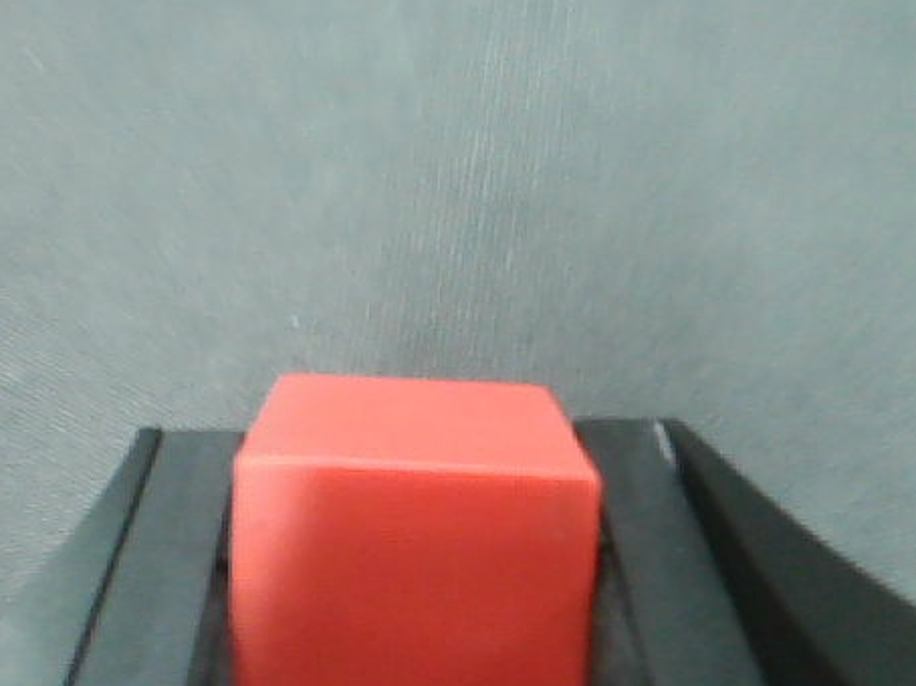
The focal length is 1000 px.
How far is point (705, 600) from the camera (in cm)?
8.2
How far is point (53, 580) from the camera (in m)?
0.08
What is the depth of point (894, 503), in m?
0.27
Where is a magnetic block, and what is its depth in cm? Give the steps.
Pixel: (418, 517)
Opposite edges: (231, 556), (596, 556)
Size in pixels = 596 - 231 = 365 px
Physical size: about 3.2 cm
Depth = focal length * physical size / size in pixels = 1000 * 3.2 / 365 = 8.8 cm
